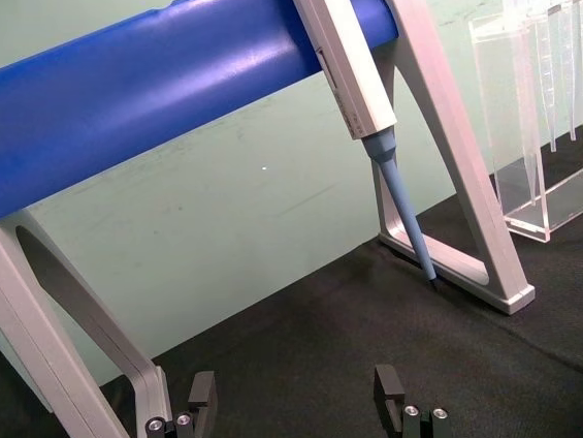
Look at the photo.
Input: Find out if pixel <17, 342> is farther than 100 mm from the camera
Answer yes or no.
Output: yes
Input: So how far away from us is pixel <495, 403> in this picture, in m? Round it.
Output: approx. 0.24 m
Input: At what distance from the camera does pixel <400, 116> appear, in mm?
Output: approx. 757 mm
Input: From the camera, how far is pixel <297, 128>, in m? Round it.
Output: approx. 0.70 m
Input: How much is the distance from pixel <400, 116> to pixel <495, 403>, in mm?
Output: approx. 601 mm
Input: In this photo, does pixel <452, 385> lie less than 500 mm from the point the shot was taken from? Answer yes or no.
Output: yes
